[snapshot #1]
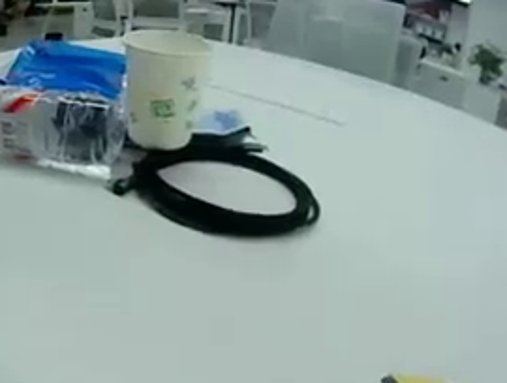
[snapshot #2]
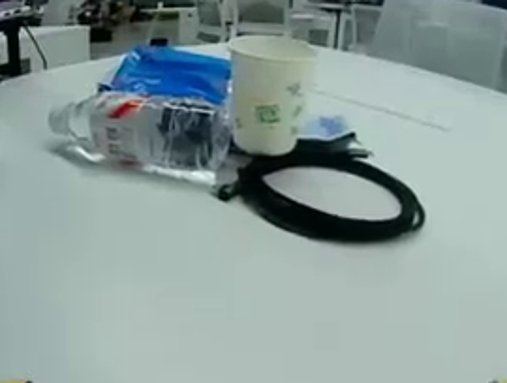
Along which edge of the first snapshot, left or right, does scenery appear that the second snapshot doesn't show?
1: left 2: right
2

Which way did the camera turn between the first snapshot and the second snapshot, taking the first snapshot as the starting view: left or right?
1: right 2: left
2

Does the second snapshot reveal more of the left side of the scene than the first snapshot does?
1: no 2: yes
2

